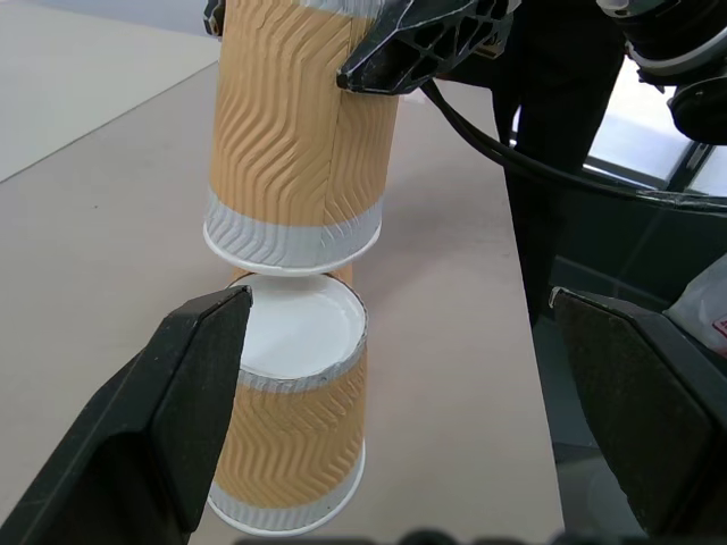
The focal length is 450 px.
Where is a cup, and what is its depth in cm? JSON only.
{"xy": [301, 147], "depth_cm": 12.7}
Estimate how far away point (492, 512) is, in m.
0.189
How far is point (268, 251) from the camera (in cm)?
14.1
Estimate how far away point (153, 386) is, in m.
0.062
